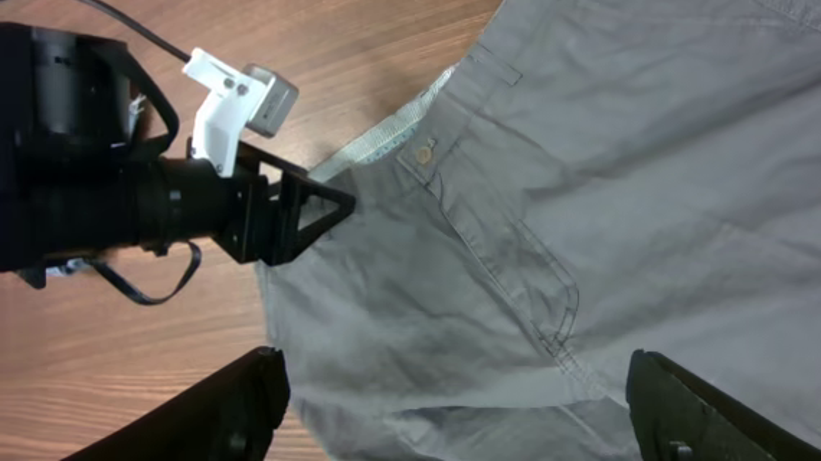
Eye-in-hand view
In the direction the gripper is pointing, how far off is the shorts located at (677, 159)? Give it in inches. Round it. Still 9 inches.
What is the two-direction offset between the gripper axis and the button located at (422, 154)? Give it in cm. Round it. The gripper should go 3 centimeters left and 6 centimeters down.
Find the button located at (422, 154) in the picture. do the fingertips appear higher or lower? In the picture, the fingertips appear lower than the button located at (422, 154).
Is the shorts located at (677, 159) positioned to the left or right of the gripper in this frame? My answer: right.
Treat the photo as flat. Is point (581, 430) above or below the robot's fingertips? Point (581, 430) appears below the robot's fingertips in the photo.
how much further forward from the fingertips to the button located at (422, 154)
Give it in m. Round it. Still 0.30 meters.
